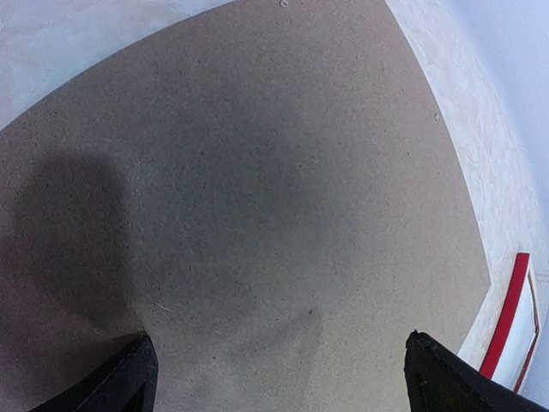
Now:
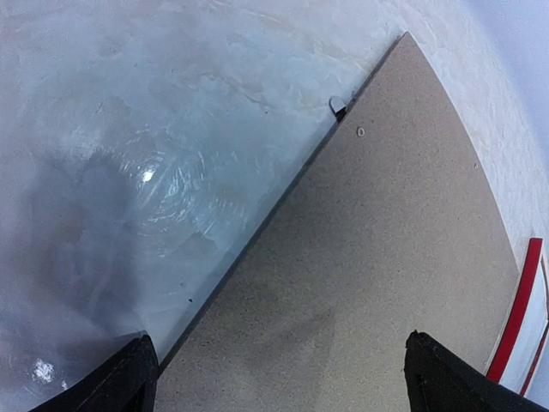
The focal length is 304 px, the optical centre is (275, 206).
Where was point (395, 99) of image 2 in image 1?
[380, 117]
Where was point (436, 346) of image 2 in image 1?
on the gripper
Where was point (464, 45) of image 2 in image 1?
[454, 62]
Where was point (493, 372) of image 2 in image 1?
hidden
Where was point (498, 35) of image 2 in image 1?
[490, 52]
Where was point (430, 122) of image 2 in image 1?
[415, 140]
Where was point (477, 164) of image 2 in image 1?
[463, 181]
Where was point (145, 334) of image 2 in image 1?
on the gripper
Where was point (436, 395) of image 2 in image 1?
on the gripper
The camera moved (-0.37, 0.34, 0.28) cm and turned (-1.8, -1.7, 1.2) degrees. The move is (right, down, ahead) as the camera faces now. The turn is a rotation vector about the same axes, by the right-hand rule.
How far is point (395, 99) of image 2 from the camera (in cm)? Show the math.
Same point in image 1: (380, 117)
Lens distortion: too large to triangulate
Depth by eye: about 15.2 cm
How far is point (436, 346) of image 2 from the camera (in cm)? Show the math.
Same point in image 1: it moves with the camera, so can't triangulate
Depth by eye: about 7.7 cm
